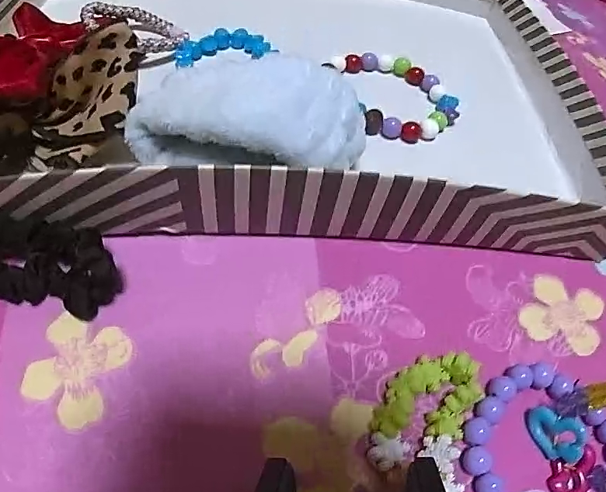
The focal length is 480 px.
- For the spot at pixel [51, 87] and the spot at pixel [130, 174], whose distance to the camera is larger?
- The spot at pixel [51, 87] is further away.
- For the spot at pixel [192, 382] and the spot at pixel [540, 102], whose distance to the camera is larger?
- The spot at pixel [540, 102] is further away.
- For the spot at pixel [590, 352] and the spot at pixel [165, 16], whose distance to the camera is larger?
- The spot at pixel [165, 16] is further away.
- Q: distance between the spot at pixel [51, 87] and the spot at pixel [165, 16]? Roughly is fine.
- It's about 5 inches.
- i need the depth for the spot at pixel [22, 46]
Roughly is fine.
- Around 7 inches.
- Using depth, how far is the spot at pixel [540, 102] from the spot at pixel [130, 174]? Roughly is fine.
- Straight line: 9 inches.
